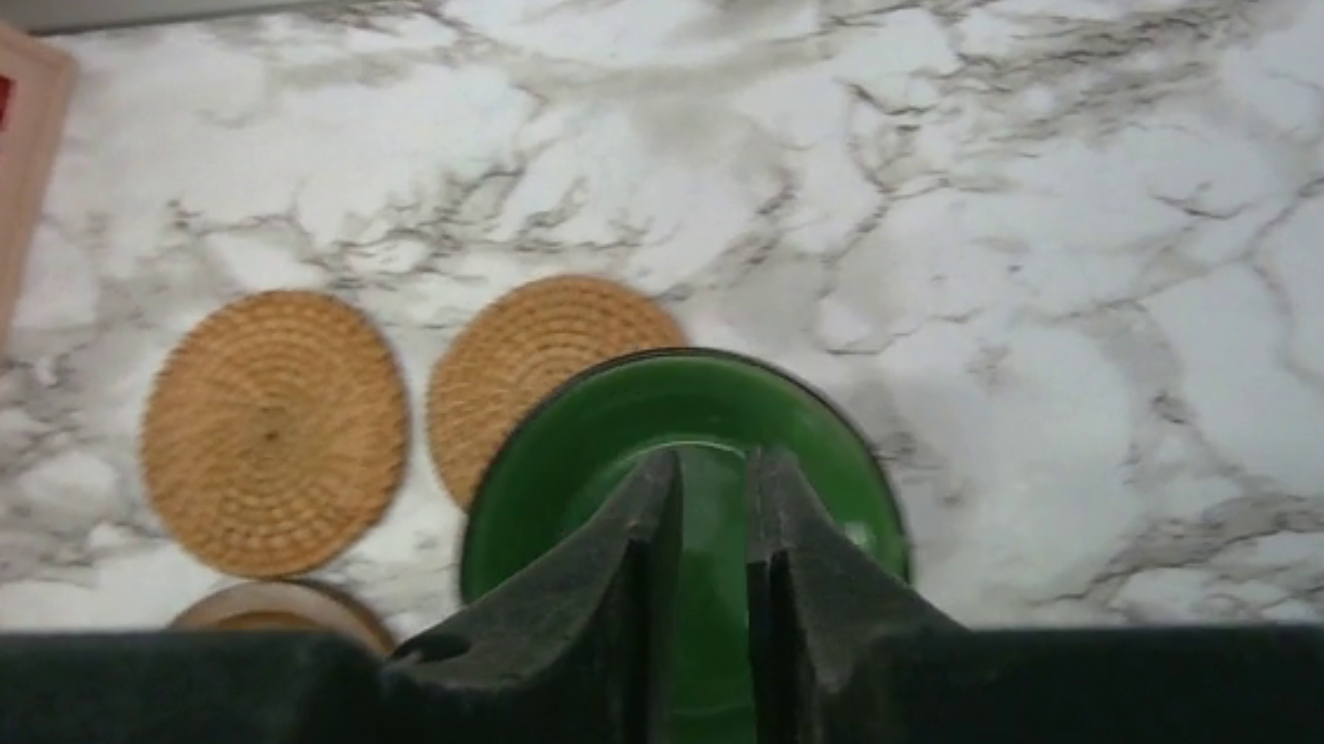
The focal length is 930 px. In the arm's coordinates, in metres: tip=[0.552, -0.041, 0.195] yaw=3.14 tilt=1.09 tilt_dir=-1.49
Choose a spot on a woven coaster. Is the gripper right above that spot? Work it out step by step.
Woven coaster: pixel (273, 430)
Where the gripper would land: (802, 507)
Gap right in the image ≈ -0.197 m
Gap up in the image ≈ 0.030 m
Image right, in the arm's axes = (cos(yaw), sin(yaw)) = (cos(3.14), sin(3.14)) = (-1.000, 0.002)
Image up, in the arm's axes = (-sin(yaw), cos(yaw)) = (-0.002, -1.000)
Move = gap right * image right + gap up * image up = -0.197 * (-1.000, 0.002) + 0.030 * (-0.002, -1.000) = (0.197, -0.030) m
Goal = tip + move = (0.552, -0.041) + (0.197, -0.030) = (0.749, -0.071) m
Distance to move = sqrt(0.197^2 + (-0.030)^2) = 0.199 m
Lined up (within 0.02 m)? 0.199 >= 0.02, so no
